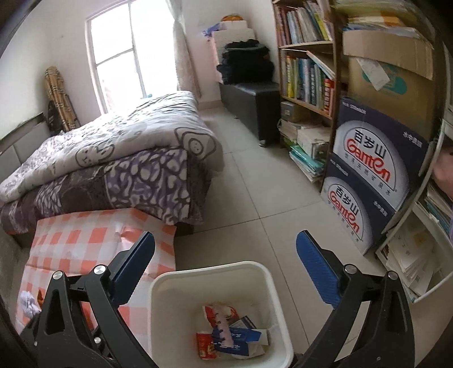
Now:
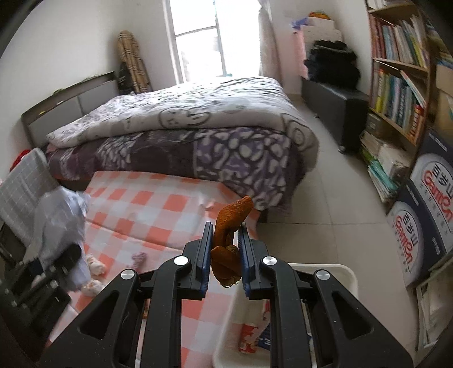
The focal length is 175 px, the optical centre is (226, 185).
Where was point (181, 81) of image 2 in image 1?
[106, 111]
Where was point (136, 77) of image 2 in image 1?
[63, 114]
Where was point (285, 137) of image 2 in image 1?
[181, 150]
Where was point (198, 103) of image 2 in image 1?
[106, 137]
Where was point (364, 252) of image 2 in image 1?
hidden
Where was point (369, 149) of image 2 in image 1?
[288, 136]
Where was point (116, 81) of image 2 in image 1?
[46, 122]
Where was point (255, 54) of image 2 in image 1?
[171, 70]
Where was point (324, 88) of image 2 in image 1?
[236, 89]
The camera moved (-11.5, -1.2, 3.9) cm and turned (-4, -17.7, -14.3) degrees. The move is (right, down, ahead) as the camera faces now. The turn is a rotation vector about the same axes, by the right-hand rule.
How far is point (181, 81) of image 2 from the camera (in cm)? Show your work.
Same point in image 1: (106, 111)
Lens distortion: too large to triangulate
Depth ≈ 225.3 cm
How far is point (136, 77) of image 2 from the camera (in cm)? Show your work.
Same point in image 1: (63, 114)
Lens distortion: too large to triangulate
Depth ≈ 193.6 cm
